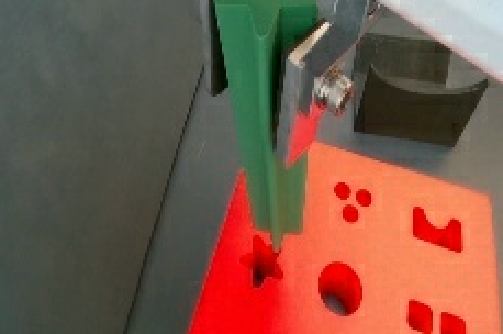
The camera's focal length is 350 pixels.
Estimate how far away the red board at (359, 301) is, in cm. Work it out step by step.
True size ≈ 23.9 cm
Opposite edges: (200, 301), (497, 301)
Apparent size = 497 − 200 = 297 px
Depth = focal length × true size / apparent size = 350 × 23.9 / 297 = 28.2 cm
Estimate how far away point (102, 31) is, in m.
0.368
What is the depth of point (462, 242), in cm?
29.7
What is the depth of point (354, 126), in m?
0.422
